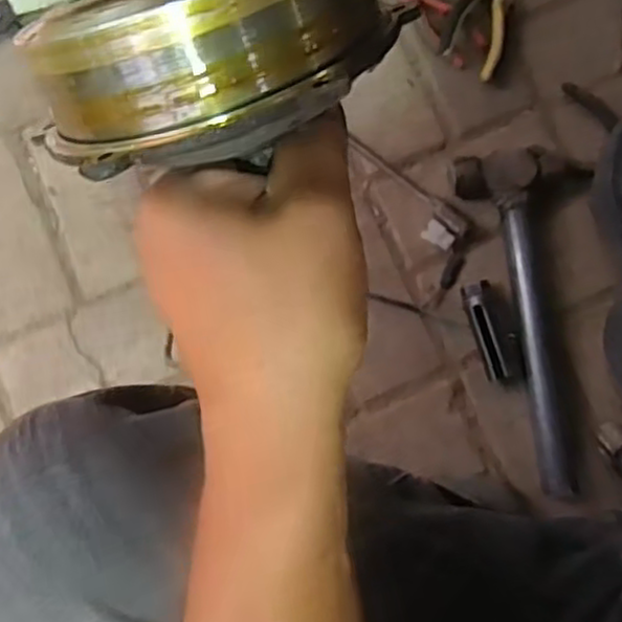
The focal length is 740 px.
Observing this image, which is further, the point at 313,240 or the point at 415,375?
the point at 415,375

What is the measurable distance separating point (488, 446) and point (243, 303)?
537 millimetres

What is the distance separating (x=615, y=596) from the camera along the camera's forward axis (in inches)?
14.66

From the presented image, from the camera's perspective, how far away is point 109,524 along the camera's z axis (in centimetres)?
26.7

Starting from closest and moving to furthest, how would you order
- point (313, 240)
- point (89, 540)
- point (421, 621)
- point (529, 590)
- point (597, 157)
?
1. point (313, 240)
2. point (89, 540)
3. point (421, 621)
4. point (529, 590)
5. point (597, 157)

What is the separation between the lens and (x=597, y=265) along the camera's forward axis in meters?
0.707

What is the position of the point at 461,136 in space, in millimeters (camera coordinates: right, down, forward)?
(148, -172, 709)

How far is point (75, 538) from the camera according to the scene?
262 millimetres

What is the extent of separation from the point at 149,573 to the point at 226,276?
11.7cm

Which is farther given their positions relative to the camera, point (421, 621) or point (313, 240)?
point (421, 621)

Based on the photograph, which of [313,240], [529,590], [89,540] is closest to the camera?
[313,240]

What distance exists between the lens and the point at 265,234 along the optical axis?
213 millimetres

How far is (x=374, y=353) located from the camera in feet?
2.289

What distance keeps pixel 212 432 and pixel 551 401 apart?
51.3cm

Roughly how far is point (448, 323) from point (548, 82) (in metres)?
0.266

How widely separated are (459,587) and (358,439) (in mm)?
359

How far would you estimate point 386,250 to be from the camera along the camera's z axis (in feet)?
2.337

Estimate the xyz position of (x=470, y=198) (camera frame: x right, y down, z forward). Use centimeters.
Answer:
(15.3, -10.9, 69.8)

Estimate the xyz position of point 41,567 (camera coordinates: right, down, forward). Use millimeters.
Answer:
(-88, 82, 260)

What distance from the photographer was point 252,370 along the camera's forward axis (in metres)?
0.214

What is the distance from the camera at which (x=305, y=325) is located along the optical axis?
0.706ft

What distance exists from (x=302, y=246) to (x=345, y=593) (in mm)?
110

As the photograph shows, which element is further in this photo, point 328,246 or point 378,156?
point 378,156
